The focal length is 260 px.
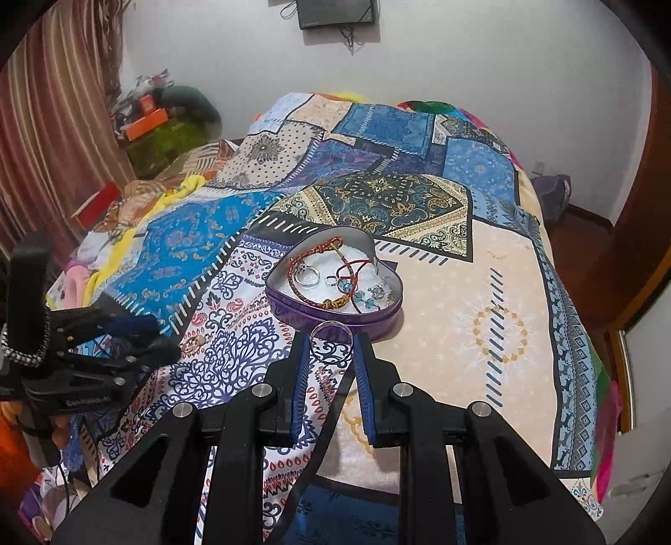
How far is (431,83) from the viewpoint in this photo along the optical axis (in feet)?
3.30

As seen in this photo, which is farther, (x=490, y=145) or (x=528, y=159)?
(x=528, y=159)

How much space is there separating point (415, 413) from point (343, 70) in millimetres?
1554

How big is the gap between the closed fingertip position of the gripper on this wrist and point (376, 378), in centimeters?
4.8

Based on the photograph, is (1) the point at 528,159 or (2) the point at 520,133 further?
(1) the point at 528,159

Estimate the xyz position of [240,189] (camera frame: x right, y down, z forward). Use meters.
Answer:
(-0.189, -0.195, 0.528)

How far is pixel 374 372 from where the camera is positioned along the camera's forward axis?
0.290 ft

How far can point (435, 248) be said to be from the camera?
24.8cm

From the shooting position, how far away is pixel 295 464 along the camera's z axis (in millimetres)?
122

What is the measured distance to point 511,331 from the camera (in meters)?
0.17

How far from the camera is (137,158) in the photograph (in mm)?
1263

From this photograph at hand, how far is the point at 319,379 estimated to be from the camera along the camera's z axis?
0.16m

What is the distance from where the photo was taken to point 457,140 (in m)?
0.55

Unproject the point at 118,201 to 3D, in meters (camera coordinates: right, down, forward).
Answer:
(-0.855, -0.315, 0.780)

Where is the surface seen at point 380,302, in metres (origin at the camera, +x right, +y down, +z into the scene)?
(0.039, 0.018, 0.184)

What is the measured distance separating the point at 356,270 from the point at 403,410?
0.14m

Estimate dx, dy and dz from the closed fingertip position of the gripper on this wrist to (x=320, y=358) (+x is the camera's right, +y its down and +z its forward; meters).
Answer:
(-0.005, 0.019, 0.042)

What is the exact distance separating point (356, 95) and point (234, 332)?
1466mm

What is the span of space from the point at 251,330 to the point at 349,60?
1.48m

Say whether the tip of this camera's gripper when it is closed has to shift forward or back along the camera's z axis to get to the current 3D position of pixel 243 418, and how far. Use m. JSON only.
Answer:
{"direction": "back", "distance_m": 0.065}

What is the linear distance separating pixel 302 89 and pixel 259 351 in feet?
5.11

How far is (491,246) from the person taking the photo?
9.58 inches

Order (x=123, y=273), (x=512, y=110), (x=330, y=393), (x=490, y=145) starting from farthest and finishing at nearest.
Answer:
(x=512, y=110) → (x=490, y=145) → (x=123, y=273) → (x=330, y=393)

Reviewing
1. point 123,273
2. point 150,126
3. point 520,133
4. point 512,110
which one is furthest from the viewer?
point 150,126

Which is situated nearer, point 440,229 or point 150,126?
point 440,229

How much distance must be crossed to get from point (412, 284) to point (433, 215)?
0.11 m

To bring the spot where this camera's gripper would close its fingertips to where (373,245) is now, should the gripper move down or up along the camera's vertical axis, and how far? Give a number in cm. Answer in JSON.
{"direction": "up", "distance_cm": 6.4}
